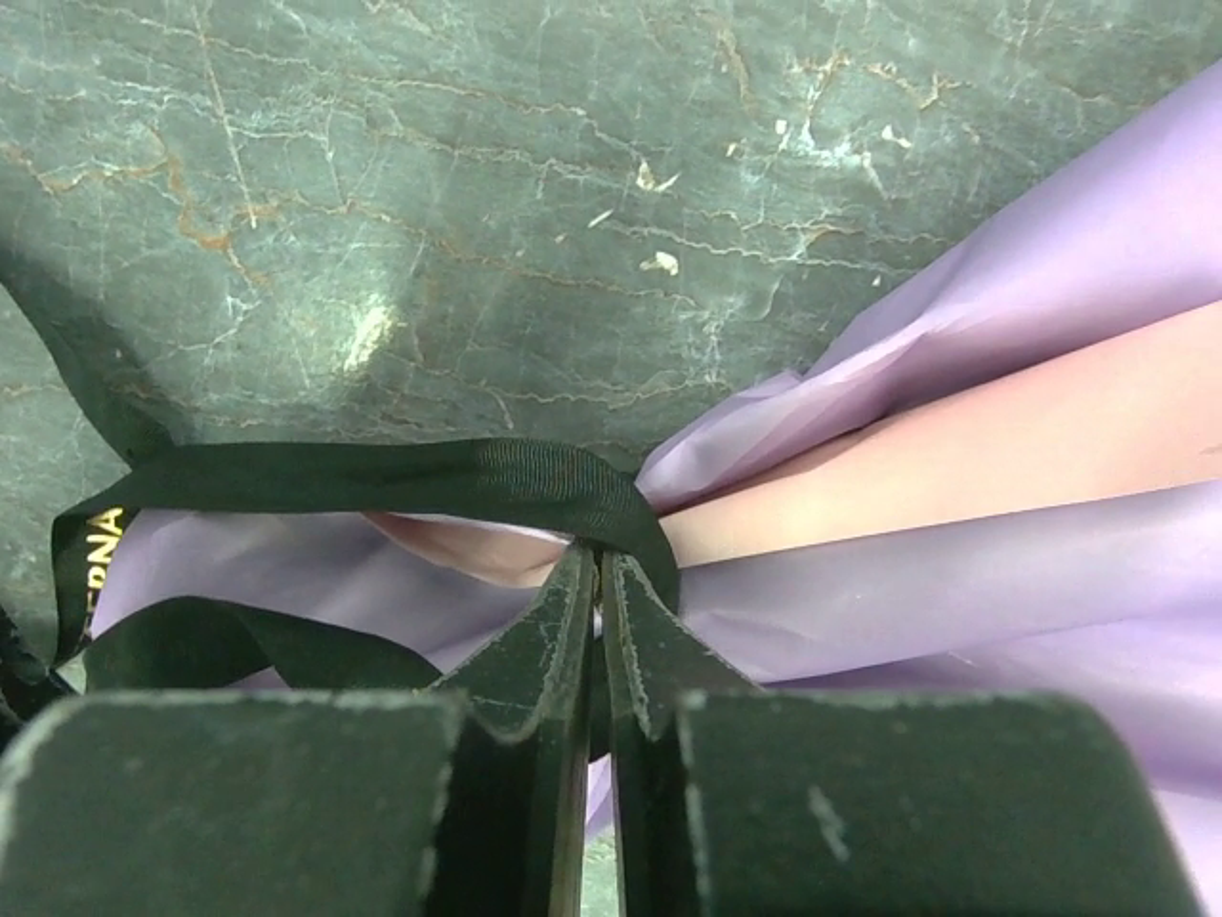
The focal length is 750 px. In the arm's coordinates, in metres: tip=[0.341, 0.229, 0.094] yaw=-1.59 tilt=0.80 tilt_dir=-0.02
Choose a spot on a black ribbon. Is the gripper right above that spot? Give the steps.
Black ribbon: pixel (382, 469)
Where the gripper would land: (598, 512)
Gap right in the image ≈ -0.054 m
Gap up in the image ≈ 0.016 m
Image right, in the arm's axes = (cos(yaw), sin(yaw)) = (cos(-1.59), sin(-1.59)) = (-0.019, -1.000)
Image up, in the arm's axes = (-sin(yaw), cos(yaw)) = (1.000, -0.019)
Move = gap right · image right + gap up · image up = -0.054 · (-0.019, -1.000) + 0.016 · (1.000, -0.019) = (0.017, 0.054) m
Goal = tip + move = (0.341, 0.229) + (0.017, 0.054) = (0.358, 0.283) m
Distance to move = √(0.017² + 0.054²) = 0.057 m
Lined up (within 0.02 m)? 0.057 ≥ 0.02, so no
